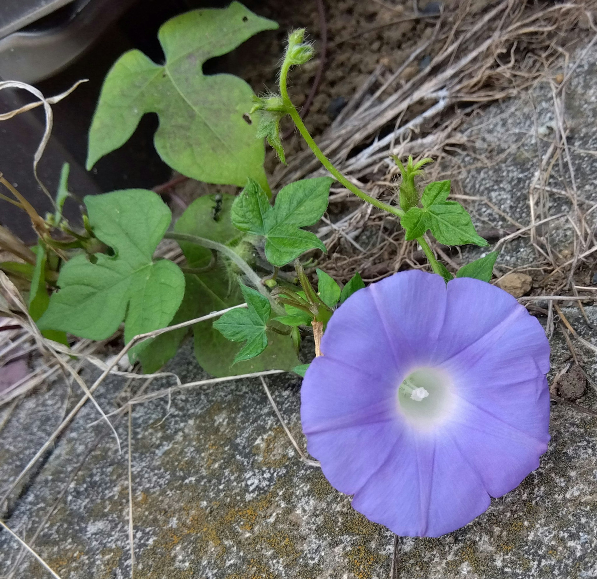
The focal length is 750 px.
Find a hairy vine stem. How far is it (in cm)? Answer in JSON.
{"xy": [341, 176], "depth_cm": 19.3}
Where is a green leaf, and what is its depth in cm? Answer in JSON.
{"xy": [187, 100], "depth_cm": 24.9}
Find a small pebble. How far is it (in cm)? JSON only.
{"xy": [516, 284], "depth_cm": 21.1}
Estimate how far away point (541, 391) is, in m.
0.163
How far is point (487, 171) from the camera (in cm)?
24.7
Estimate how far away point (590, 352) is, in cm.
19.1
